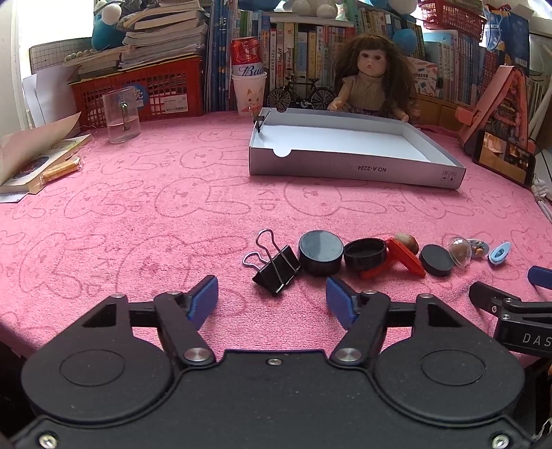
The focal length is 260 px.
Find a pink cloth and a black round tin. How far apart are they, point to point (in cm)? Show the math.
Pink cloth: at (137, 225), depth ≈ 22.1 cm
Black round tin: at (321, 252), depth ≈ 17.7 cm
Offset in the image plane ≈ 16.4 cm
Depth offset = 22.1 − 17.7 = 4.4 cm
Distance = √(offset in the image plane² + depth offset²) = √(16.4² + 4.4²) = 17.0 cm
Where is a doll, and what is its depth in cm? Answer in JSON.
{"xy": [367, 74], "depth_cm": 46.2}
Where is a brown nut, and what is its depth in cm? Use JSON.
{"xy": [406, 241], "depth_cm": 19.0}
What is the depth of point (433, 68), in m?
0.502
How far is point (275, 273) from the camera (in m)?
0.169
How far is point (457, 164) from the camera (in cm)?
30.1
